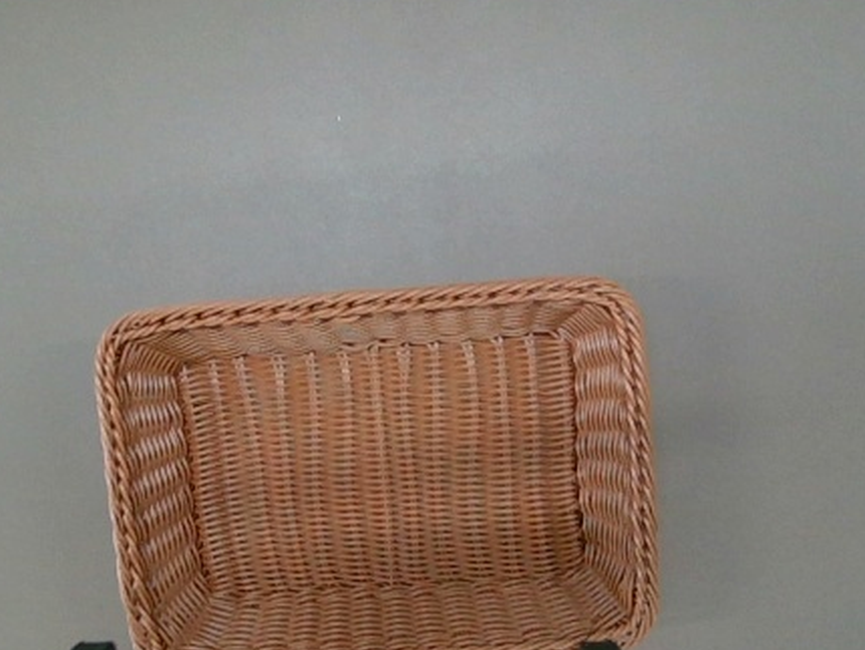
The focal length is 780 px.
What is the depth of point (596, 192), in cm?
53.3
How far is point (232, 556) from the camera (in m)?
0.554
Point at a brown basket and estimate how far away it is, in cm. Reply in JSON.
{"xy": [399, 477], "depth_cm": 54.6}
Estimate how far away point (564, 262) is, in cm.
53.7
